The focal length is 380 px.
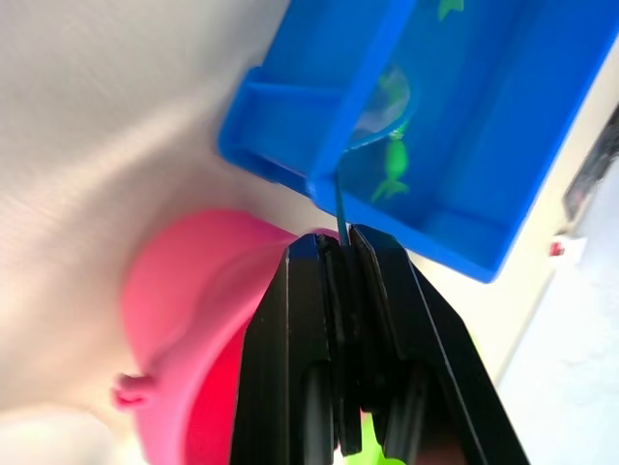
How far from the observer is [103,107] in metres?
0.164

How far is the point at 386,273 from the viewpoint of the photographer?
0.221 ft

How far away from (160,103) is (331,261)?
0.140 meters

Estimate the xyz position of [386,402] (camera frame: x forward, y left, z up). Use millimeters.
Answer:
(61, -13, -28)

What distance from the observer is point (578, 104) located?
240mm

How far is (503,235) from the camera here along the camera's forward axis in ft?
0.788

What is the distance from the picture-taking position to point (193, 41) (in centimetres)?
17.7

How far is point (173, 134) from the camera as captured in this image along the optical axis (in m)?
0.184

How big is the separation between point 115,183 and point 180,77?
58 millimetres

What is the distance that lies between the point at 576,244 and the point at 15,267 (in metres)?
0.707

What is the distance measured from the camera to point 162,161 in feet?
0.605

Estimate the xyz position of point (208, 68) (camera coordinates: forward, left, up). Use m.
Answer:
(0.185, 0.049, 0.079)

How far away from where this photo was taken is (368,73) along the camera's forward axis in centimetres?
12.7

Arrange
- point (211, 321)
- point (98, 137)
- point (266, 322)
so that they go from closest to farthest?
point (266, 322), point (211, 321), point (98, 137)

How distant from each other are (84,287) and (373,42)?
16.7 centimetres

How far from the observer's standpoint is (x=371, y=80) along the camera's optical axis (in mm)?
130

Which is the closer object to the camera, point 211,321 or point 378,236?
point 378,236

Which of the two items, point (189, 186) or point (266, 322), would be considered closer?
point (266, 322)

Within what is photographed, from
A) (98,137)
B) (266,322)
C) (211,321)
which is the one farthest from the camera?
(98,137)

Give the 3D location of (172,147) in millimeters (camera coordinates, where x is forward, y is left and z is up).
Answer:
(185, 66, 40)

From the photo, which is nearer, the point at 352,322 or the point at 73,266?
the point at 352,322

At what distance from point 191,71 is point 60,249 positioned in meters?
0.102

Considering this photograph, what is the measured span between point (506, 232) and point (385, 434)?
212 mm
